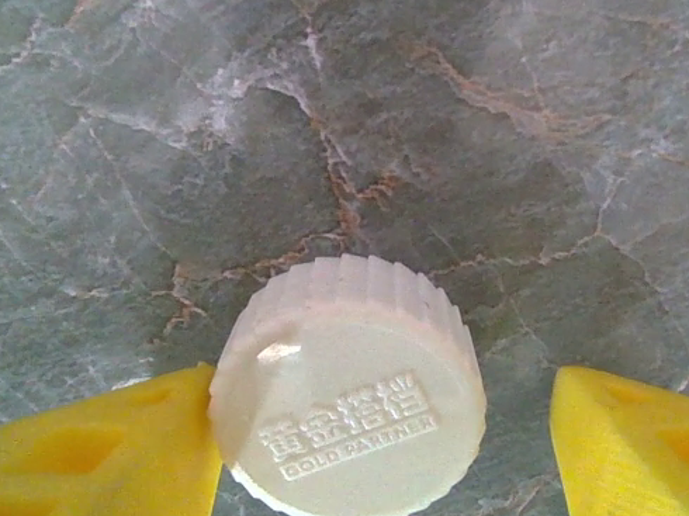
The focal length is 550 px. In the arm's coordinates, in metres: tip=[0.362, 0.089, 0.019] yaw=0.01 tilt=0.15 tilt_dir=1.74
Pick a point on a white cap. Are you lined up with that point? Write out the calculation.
White cap: pixel (349, 398)
Going straight down, the gripper lands at: (390, 393)
Gap right in the picture ≈ -0.005 m
Gap up in the picture ≈ 0.009 m
Picture right, in the arm's axes = (cos(yaw), sin(yaw)) = (cos(0.01), sin(0.01)) = (1.000, 0.010)
Picture up, in the arm's axes = (-sin(yaw), cos(yaw)) = (-0.010, 1.000)
Move = gap right × picture right + gap up × picture up = -0.005 × (1.000, 0.010) + 0.009 × (-0.010, 1.000) = (-0.005, 0.009) m
Target = tip + move = (0.362, 0.089) + (-0.005, 0.009) = (0.357, 0.098) m
Length of the move = √((-0.005)² + 0.009²) = 0.010 m
Lined up (within 0.02 m)? 0.010 < 0.02, so yes
